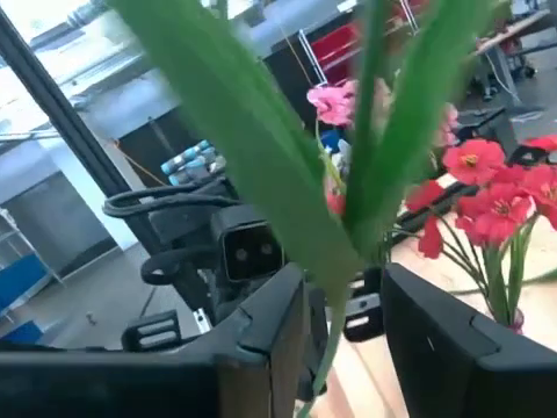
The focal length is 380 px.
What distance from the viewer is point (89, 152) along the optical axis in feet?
2.205

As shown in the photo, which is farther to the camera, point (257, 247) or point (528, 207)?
point (257, 247)

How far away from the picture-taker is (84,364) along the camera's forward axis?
0.036m

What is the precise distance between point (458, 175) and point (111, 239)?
17.710 ft

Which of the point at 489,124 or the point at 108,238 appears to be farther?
the point at 108,238

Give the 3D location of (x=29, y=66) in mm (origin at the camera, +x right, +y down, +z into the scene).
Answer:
(-397, -228, 632)

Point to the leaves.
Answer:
(286,174)

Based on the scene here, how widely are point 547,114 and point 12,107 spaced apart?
5.177 meters

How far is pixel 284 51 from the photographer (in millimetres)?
4076

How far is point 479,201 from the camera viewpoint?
0.235 metres

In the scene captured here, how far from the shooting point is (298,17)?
4039 millimetres

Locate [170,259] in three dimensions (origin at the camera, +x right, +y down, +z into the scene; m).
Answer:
(-0.093, 0.044, 0.333)

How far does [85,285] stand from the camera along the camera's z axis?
499.6 centimetres

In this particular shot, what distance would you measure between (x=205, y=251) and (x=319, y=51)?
4.172m

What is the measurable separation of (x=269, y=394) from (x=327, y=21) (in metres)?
4.500

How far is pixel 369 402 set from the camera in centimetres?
47.6

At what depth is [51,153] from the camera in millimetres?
4714

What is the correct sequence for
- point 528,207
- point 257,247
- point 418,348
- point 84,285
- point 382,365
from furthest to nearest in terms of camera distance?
point 84,285, point 382,365, point 257,247, point 528,207, point 418,348
